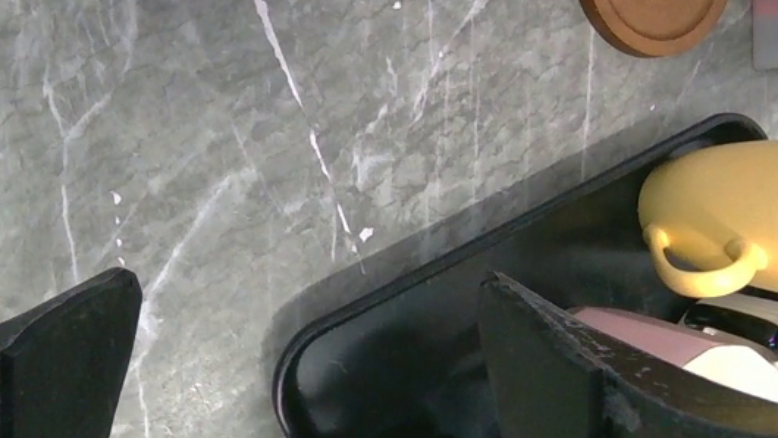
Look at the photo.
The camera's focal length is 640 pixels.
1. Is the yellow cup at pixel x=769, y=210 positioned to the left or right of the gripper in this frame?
right
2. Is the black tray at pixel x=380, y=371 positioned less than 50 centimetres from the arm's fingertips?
yes
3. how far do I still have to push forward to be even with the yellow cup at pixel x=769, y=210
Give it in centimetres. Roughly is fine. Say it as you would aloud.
eleven centimetres
